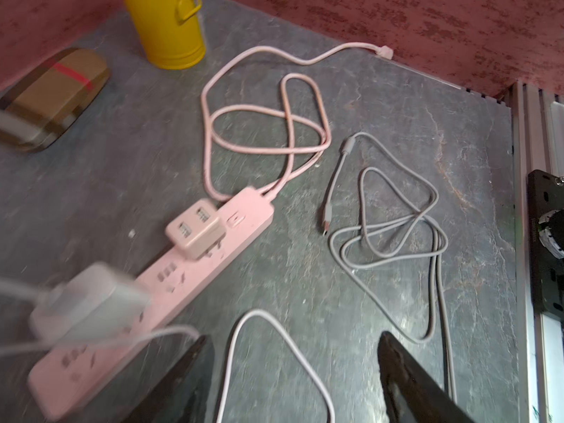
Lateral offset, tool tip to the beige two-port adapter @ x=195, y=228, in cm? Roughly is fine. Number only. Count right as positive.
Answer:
-8
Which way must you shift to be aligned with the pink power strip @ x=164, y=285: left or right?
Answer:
left
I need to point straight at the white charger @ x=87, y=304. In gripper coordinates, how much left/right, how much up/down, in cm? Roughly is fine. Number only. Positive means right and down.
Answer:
(-13, 3)
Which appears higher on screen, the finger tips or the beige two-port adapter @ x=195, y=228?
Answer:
the beige two-port adapter @ x=195, y=228
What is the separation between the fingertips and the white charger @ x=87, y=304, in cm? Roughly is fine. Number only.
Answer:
15
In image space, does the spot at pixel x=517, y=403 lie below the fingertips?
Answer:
yes
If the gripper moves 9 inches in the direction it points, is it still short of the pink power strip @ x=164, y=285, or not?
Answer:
no
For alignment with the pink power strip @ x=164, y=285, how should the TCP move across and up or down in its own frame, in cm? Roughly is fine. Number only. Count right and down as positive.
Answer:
(-12, 7)
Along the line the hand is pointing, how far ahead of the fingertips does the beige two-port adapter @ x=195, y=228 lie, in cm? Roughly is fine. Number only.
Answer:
11
